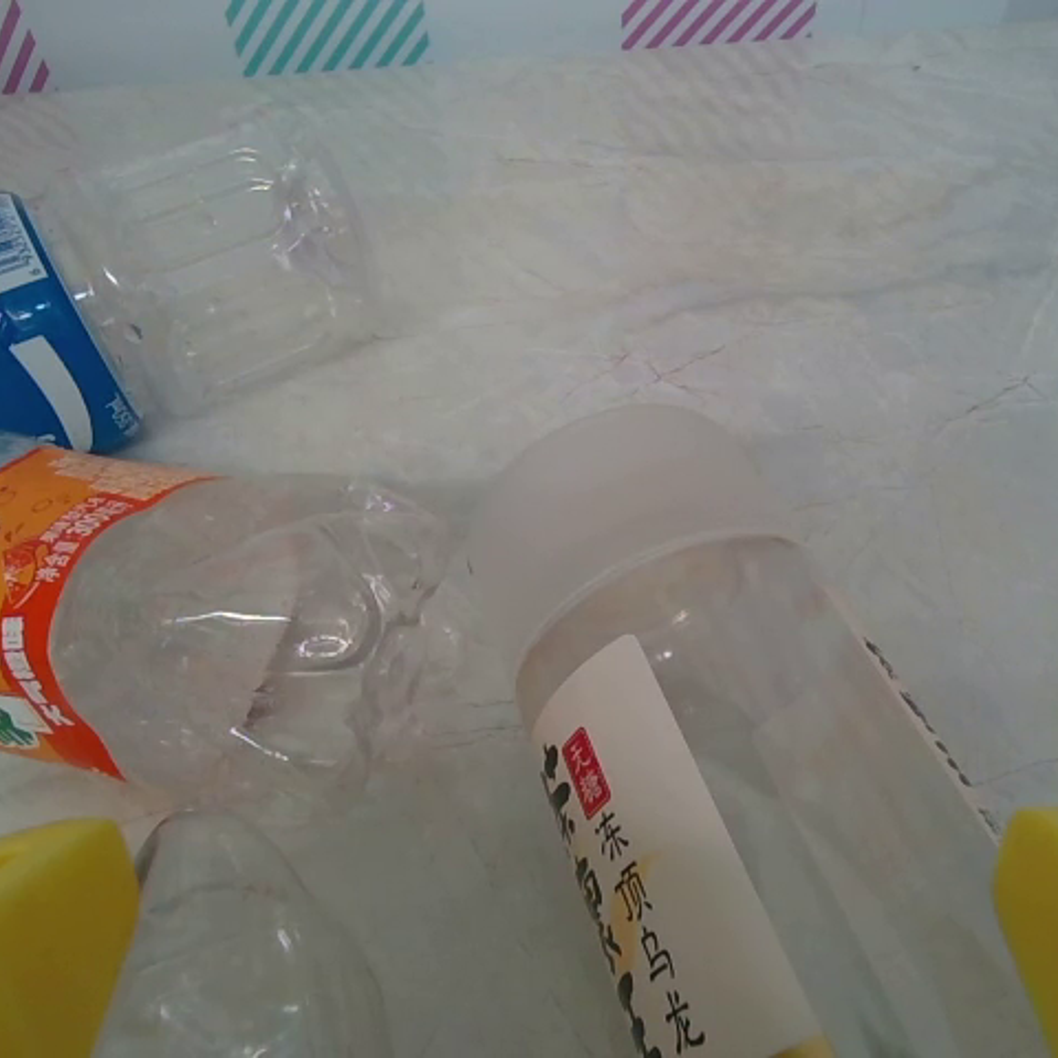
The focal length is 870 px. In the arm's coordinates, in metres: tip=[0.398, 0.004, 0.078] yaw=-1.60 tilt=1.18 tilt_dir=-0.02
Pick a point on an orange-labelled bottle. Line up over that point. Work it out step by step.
Orange-labelled bottle: at (117, 640)
Spot straight below the gripper: (574, 1009)
Offset right in the picture ~ -0.070 m
Offset up in the picture ~ 0.043 m
Picture right, in the arm's axes = (cos(yaw), sin(yaw)) = (cos(-1.60), sin(-1.60)) = (-0.029, -1.000)
Picture up, in the arm's axes = (-sin(yaw), cos(yaw)) = (1.000, -0.029)
Move = offset right * picture right + offset up * picture up = -0.070 * (-0.029, -1.000) + 0.043 * (1.000, -0.029) = (0.045, 0.069) m
New position = tip + move = (0.398, 0.004) + (0.045, 0.069) = (0.443, 0.073) m
Distance to move = sqrt(0.045**2 + 0.069**2) = 0.082 m
Lined up before moving (within 0.02 m)? 0.082 >= 0.02, so no
